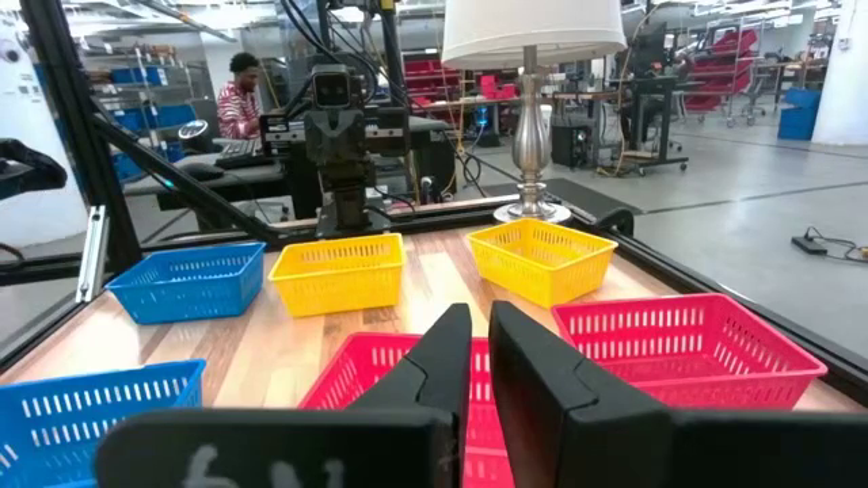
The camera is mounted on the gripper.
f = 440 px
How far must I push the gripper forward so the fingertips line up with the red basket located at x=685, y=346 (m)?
0.231
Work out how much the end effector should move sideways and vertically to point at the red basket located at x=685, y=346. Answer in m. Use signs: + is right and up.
+0.202, -0.160
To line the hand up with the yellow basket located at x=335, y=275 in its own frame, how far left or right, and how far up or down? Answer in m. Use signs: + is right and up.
-0.130, -0.151
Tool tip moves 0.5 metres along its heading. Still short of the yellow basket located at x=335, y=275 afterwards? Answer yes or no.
No.
